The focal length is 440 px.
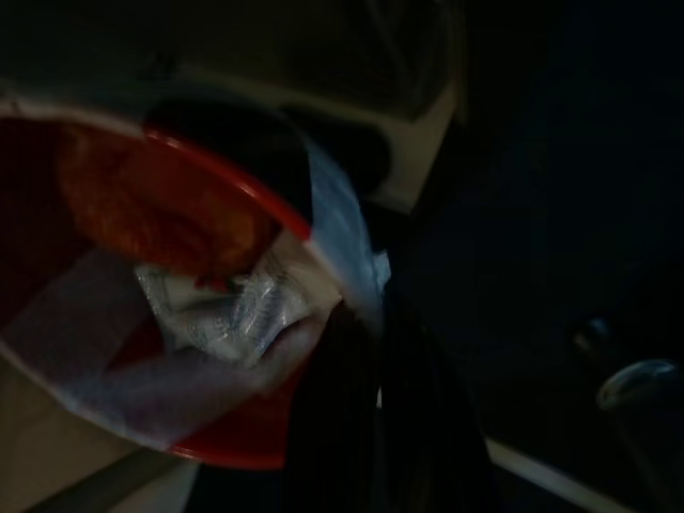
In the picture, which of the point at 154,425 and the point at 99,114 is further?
the point at 154,425

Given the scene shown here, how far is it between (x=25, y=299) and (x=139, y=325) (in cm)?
3.3

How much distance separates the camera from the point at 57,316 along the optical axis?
0.131m

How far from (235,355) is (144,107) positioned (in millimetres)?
88

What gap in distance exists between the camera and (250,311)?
0.135 metres

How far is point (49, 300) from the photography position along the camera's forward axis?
131 millimetres

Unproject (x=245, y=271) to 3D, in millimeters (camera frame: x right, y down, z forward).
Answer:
(-31, 5, 134)

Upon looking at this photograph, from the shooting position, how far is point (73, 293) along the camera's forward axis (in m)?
0.136

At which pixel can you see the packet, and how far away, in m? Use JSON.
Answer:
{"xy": [183, 268], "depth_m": 0.134}

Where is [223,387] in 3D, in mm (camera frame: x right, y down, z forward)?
(-40, 43, 140)

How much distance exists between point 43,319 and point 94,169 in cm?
4.7

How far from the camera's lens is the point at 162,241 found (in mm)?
132

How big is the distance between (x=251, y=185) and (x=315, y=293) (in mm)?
63

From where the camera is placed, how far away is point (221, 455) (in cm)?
12.6

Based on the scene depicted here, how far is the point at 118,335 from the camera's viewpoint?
0.141 meters

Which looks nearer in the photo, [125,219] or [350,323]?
[350,323]

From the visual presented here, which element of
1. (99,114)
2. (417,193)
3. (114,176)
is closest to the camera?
(99,114)

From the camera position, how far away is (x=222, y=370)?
0.143 m
